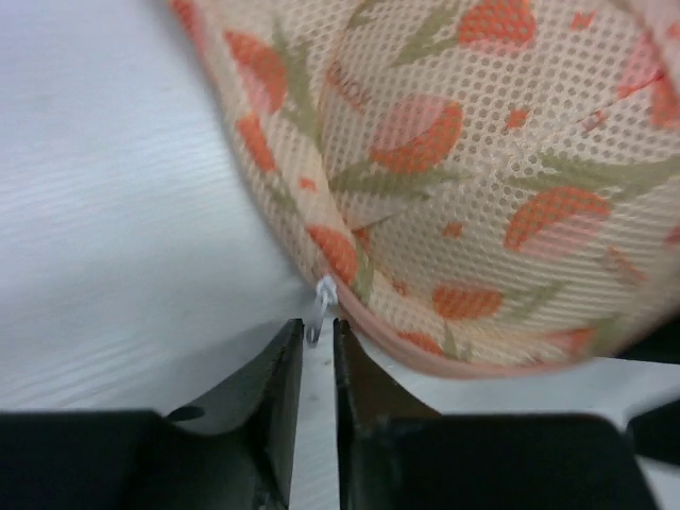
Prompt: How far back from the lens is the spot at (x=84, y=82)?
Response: ~12.9 centimeters

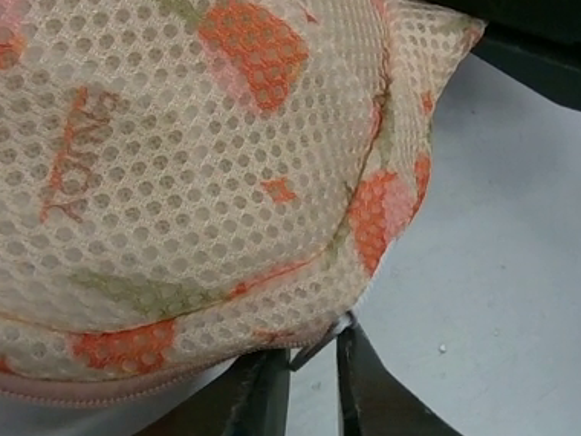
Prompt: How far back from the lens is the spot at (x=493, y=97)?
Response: ~25.6 centimeters

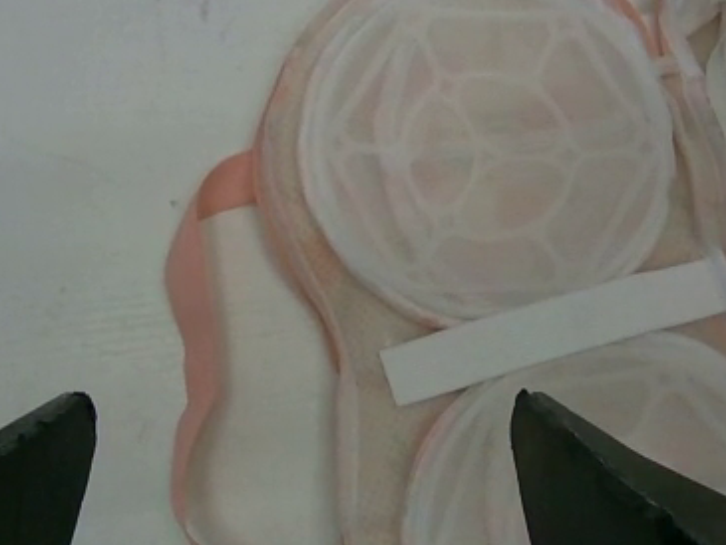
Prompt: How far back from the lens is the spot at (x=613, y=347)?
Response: ~29.1 centimeters

